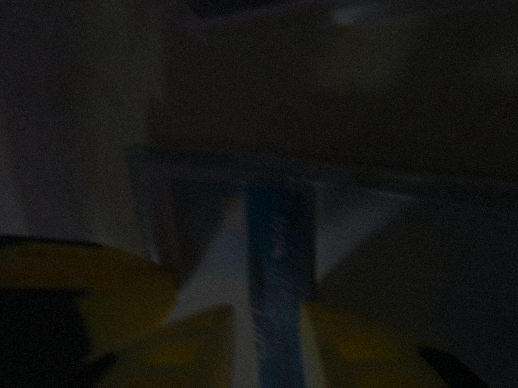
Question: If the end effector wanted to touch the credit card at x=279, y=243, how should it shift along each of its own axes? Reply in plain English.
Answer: The hand-frame displacement from the fingertips to the credit card at x=279, y=243 is 0.004 meters to the right, 0.019 meters up and 0.010 meters forward.

